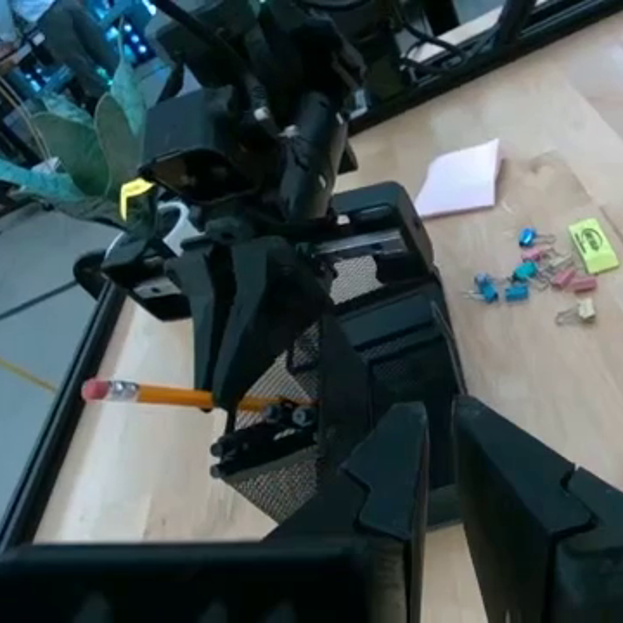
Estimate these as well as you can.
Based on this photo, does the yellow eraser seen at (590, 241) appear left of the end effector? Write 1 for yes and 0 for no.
0

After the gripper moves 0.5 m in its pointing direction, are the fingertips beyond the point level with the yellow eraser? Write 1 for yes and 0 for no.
1

